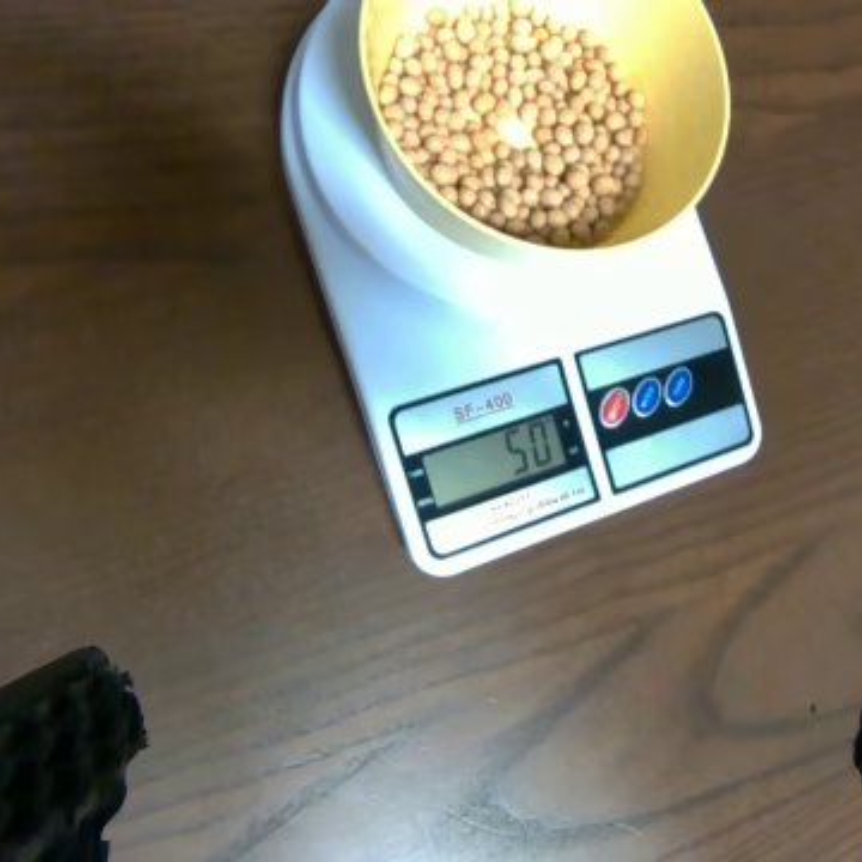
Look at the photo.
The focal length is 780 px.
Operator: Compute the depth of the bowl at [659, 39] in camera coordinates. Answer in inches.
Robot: 10.5
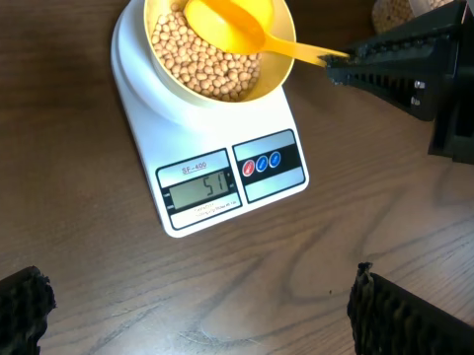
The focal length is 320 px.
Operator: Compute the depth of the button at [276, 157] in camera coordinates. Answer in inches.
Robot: 12.0
